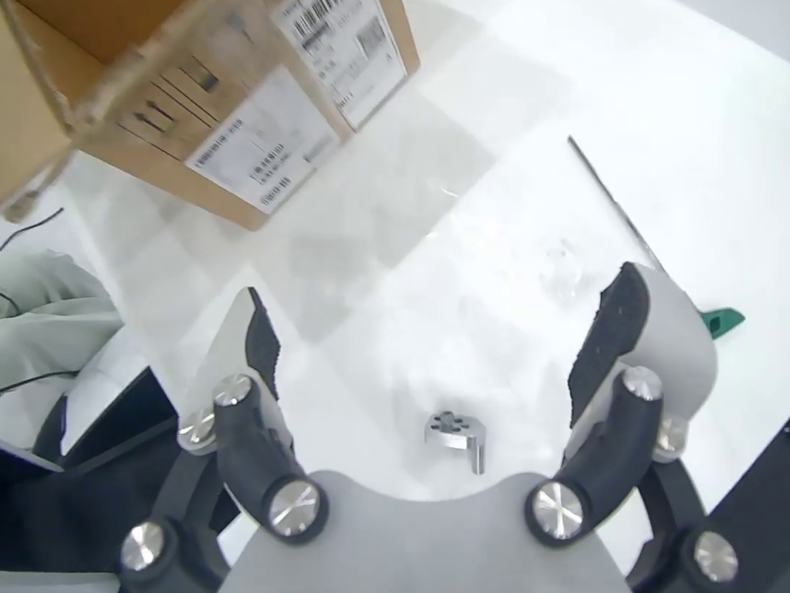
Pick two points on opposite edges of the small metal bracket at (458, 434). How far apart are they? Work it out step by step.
True size ≈ 4.7 cm
Edge pixels: (431, 416), (484, 452)
Apparent size = √((484 - 431)² + (452 - 416)²) = 64 px
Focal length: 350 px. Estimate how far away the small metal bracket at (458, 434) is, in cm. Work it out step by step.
Distance from the camera = focal length · true size / apparent size = 350 · 4.7 / 64 = 25.7 cm
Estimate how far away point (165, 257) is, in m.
0.36
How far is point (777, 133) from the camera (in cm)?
25.6
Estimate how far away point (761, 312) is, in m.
0.23
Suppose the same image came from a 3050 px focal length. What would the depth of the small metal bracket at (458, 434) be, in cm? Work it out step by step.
Distance from the camera = focal length · true size / apparent size = 3050 · 4.7 / 64 = 224.0 cm
